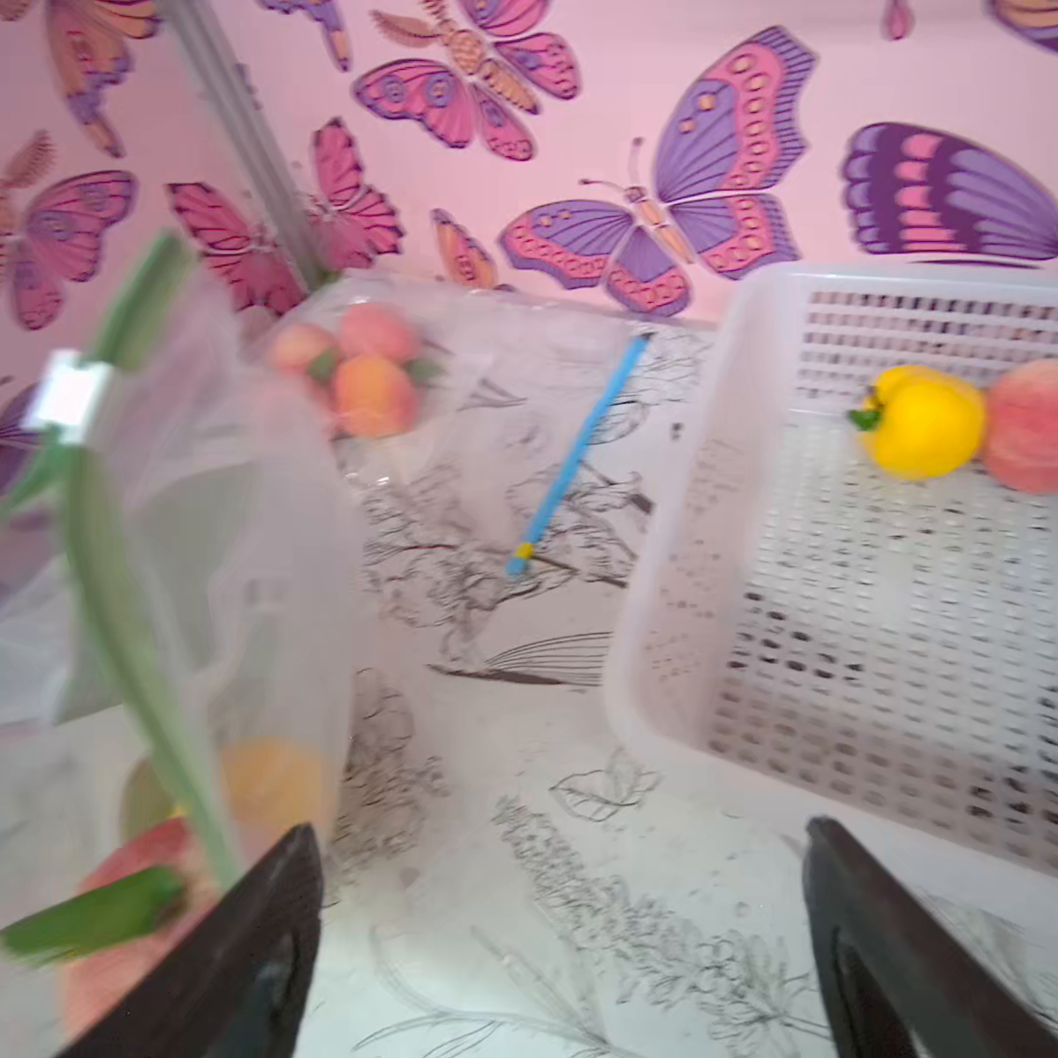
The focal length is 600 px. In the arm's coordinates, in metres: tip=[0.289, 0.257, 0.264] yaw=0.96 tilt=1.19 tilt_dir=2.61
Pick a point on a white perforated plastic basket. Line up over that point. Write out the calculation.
White perforated plastic basket: pixel (1048, 686)
Where the gripper would land: (668, 1004)
Offset right in the picture ≈ 0.225 m
Offset up in the picture ≈ 0.129 m
Picture right, in the arm's axes = (cos(yaw), sin(yaw)) = (cos(0.96), sin(0.96)) = (0.574, 0.819)
Picture up, in the arm's axes = (-sin(yaw), cos(yaw)) = (-0.819, 0.574)
Move = offset right × picture right + offset up × picture up = 0.225 × (0.574, 0.819) + 0.129 × (-0.819, 0.574) = (0.023, 0.258) m
New position = tip + move = (0.289, 0.257) + (0.023, 0.258) = (0.312, 0.515) m
Length of the move = √(0.023² + 0.258²) = 0.259 m
Lined up already (within 0.02 m)? 0.259 ≥ 0.02, so no
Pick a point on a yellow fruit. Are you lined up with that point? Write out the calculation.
Yellow fruit: pixel (919, 417)
Where the gripper would land: (668, 1004)
Offset right in the picture ≈ 0.191 m
Offset up in the picture ≈ 0.267 m
Picture right, in the arm's axes = (cos(yaw), sin(yaw)) = (cos(0.96), sin(0.96)) = (0.574, 0.819)
Picture up, in the arm's axes = (-sin(yaw), cos(yaw)) = (-0.819, 0.574)
Move = offset right × picture right + offset up × picture up = 0.191 × (0.574, 0.819) + 0.267 × (-0.819, 0.574) = (-0.109, 0.310) m
New position = tip + move = (0.289, 0.257) + (-0.109, 0.310) = (0.180, 0.567) m
Length of the move = √((-0.109)² + 0.310²) = 0.329 m
Lined up (within 0.02 m)? 0.329 ≥ 0.02, so no
